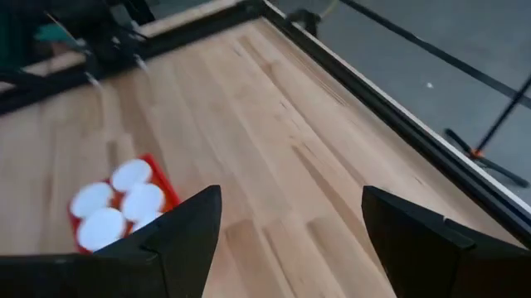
Which sideways direction, left or right, would not bring the gripper nearer to the white cap located at (102, 228) as the camera sees it? -> right
If someone wants to set a spoon beside the white cap located at (102, 228) on the same side as the gripper, which side, left or right, in the camera's view should they use? -> right
